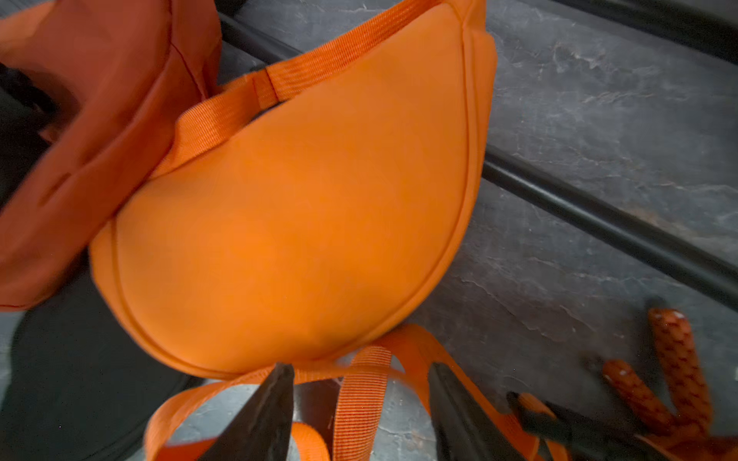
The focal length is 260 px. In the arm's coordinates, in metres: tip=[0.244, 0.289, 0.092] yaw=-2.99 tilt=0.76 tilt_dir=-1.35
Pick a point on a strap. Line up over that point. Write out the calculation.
Strap: at (213, 120)
Going straight down, the gripper lands at: (370, 348)
Error right in the image ≈ -0.105 m
Error up in the image ≈ 0.136 m
Image right, in the arm's axes = (cos(yaw), sin(yaw)) = (cos(-2.99), sin(-2.99)) = (-0.989, -0.151)
Image up, in the arm's axes = (-sin(yaw), cos(yaw)) = (0.151, -0.989)
Move = error right × image right + error up × image up = -0.105 × (-0.989, -0.151) + 0.136 × (0.151, -0.989) = (0.124, -0.119) m
New position = tip + move = (0.244, 0.289) + (0.124, -0.119) = (0.368, 0.170) m
Length of the move = √(0.124² + (-0.119)²) = 0.172 m
Lined up already (within 0.02 m)? 0.172 ≥ 0.02, so no
